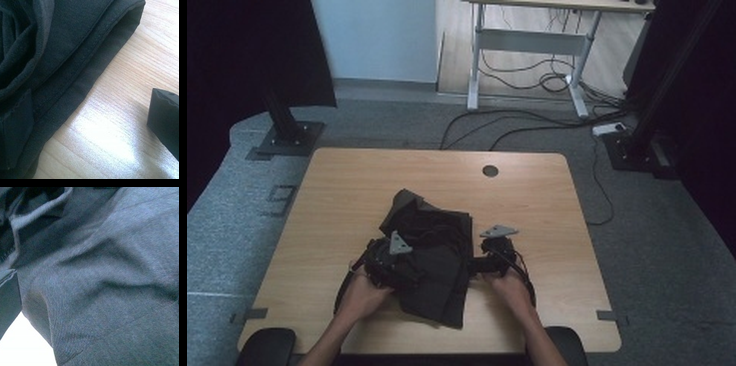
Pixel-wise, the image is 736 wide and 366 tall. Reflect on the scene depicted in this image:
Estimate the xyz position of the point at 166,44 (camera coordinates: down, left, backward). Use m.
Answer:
(-0.042, -0.071, -0.155)

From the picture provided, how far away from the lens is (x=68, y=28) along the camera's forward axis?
0.107 metres

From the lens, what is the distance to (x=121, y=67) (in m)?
0.138

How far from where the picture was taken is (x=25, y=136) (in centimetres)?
7.9

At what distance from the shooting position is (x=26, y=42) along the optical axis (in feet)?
0.278

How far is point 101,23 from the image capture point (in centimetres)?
11.4

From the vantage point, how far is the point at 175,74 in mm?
143

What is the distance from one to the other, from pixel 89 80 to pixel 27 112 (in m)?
0.056

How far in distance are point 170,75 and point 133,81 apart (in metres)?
0.032

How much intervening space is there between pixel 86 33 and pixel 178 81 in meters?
0.088

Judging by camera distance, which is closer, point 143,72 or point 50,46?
point 50,46

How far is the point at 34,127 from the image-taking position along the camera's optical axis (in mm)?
96

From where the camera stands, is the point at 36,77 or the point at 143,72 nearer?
the point at 36,77

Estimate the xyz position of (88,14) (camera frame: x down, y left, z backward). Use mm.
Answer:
(-50, 1, -108)

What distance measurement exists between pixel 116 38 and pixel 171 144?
0.098 m

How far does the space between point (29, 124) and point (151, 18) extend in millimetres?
155

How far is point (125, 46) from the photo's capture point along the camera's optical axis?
14.9cm

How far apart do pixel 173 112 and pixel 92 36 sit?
0.069 meters

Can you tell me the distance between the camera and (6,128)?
0.062 m

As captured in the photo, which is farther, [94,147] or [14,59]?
[94,147]

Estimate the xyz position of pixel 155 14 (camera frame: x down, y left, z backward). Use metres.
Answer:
(-0.077, -0.067, -0.170)
